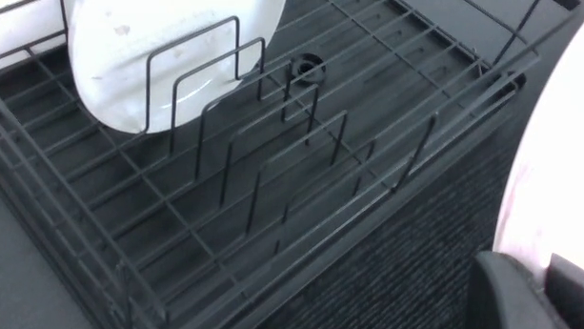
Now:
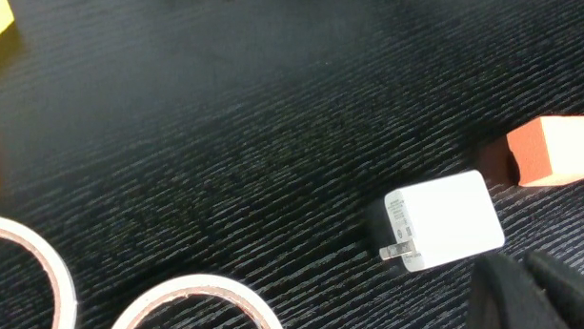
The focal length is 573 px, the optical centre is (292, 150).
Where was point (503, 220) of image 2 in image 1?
out of view
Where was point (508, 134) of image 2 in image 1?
out of view
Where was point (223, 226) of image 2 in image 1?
out of view
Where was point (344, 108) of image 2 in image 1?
out of view
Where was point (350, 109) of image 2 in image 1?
out of view
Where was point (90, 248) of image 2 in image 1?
out of view
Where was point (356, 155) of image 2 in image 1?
out of view
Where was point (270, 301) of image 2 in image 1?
out of view
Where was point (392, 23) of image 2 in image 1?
out of view
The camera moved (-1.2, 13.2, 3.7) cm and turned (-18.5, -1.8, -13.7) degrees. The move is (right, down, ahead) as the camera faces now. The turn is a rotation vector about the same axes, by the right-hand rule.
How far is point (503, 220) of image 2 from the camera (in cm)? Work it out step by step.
Same point in image 1: out of view, so can't triangulate
Depth by eye ≈ 36.2 cm
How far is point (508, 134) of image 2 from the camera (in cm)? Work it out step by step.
Same point in image 1: out of view, so can't triangulate
Depth by eye ≈ 38.1 cm
